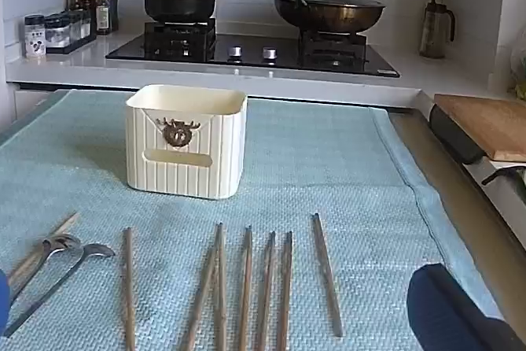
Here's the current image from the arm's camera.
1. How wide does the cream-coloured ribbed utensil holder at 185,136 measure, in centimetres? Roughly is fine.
~16 cm
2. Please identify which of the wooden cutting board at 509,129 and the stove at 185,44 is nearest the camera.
the wooden cutting board
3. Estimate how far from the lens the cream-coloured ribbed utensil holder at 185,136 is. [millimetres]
~656 mm
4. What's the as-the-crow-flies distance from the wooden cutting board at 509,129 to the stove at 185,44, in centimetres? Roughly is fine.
~89 cm
